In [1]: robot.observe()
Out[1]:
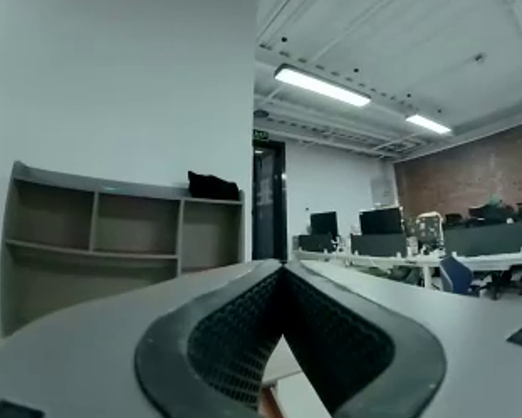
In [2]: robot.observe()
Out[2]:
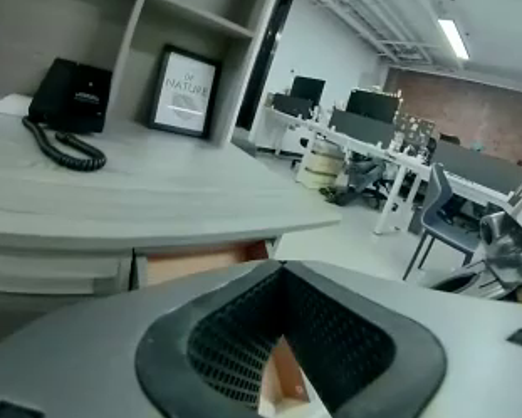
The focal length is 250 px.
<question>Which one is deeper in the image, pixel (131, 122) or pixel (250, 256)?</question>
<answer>Of pixel (250, 256) and pixel (131, 122), the one sitting further away is pixel (131, 122).</answer>
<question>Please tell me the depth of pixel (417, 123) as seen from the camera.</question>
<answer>The estimated depth of pixel (417, 123) from the camera is 204.9 cm.</answer>
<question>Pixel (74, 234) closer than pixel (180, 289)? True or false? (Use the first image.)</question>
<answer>False.</answer>
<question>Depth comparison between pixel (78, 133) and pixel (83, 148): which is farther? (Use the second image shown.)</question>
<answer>Depth comparison of pixel (78, 133) and pixel (83, 148): the farther is pixel (78, 133).</answer>
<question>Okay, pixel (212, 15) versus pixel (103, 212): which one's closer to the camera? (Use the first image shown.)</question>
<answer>Comparing pixel (212, 15) and pixel (103, 212), the smaller distance from the camera belongs to pixel (103, 212).</answer>
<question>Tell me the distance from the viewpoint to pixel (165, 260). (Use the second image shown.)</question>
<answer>Pixel (165, 260) appears at a camera distance of 35.9 cm.</answer>
